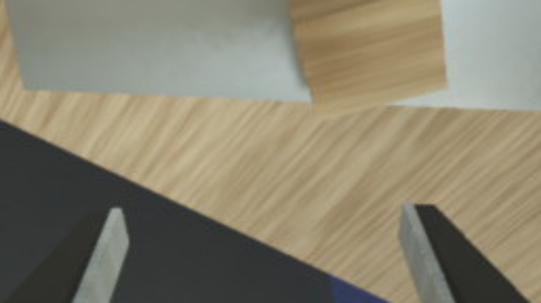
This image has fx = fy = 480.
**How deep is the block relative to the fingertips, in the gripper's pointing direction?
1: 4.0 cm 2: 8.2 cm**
2

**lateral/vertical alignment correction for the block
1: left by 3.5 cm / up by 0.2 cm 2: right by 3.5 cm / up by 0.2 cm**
2

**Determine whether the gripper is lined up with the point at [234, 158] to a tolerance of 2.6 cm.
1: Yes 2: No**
2

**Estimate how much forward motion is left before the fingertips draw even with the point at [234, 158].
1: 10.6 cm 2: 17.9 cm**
1

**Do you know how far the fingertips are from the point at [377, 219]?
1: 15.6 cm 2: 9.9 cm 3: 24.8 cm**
1

